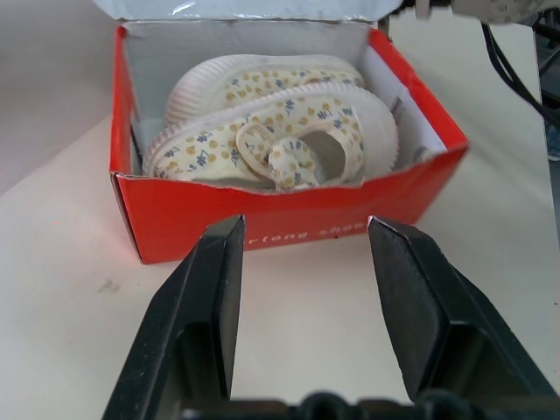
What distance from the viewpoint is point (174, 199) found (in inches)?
6.35

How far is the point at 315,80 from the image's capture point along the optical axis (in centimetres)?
24.0

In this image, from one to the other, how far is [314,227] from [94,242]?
0.14m

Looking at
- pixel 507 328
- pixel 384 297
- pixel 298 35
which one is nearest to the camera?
pixel 507 328

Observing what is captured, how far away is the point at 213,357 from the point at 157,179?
4.05 inches

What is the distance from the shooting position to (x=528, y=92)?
12.50 inches

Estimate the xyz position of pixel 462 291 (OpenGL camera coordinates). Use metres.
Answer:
(0.035, -0.015, -0.065)

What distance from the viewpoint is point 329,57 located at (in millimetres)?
257

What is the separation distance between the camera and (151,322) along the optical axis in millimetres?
62

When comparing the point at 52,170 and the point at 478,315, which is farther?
the point at 52,170

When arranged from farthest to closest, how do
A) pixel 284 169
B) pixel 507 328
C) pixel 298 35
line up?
pixel 298 35
pixel 284 169
pixel 507 328

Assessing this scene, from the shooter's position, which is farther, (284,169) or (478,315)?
(284,169)

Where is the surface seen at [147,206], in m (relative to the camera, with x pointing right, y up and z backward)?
(-0.062, 0.002, -0.163)

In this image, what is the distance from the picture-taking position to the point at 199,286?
0.217 feet

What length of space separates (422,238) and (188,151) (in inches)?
5.81

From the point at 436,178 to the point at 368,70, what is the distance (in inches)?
4.80

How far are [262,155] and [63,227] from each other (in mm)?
136

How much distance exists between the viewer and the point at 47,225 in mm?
216

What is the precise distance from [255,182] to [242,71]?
87mm

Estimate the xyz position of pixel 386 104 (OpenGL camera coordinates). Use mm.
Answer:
(79, 79, -254)

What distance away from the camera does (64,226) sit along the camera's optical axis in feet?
0.71

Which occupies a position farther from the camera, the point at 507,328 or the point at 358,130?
the point at 358,130

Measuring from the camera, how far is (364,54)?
0.914 ft
